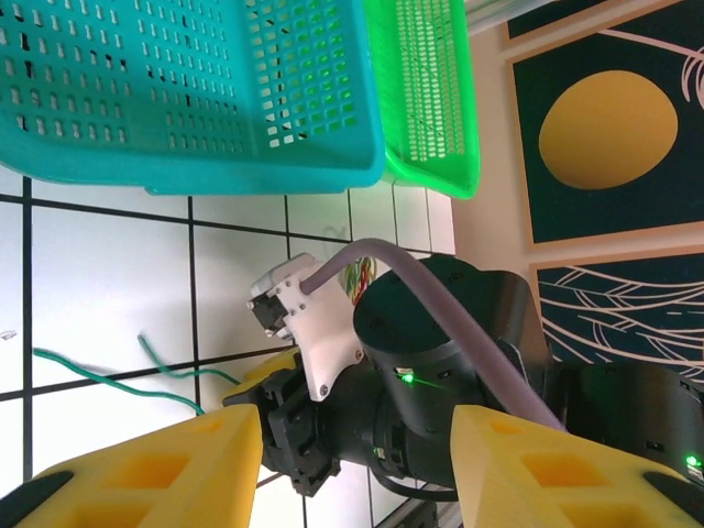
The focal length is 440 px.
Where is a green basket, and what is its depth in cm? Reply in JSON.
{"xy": [419, 37], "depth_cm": 57.6}
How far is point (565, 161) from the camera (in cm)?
67.8
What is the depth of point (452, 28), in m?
0.559
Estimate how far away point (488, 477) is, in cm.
7.1
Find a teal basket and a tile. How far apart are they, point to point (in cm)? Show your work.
Teal basket: at (165, 96), depth ~ 30.2 cm
Tile: at (111, 275), depth ~ 26.1 cm
Difference in the image plane ~ 12.5 cm
Depth difference = 30.2 - 26.1 = 4.1 cm
Distance = sqrt(difference in the image plane**2 + depth difference**2) = sqrt(12.5**2 + 4.1**2) = 13.2 cm
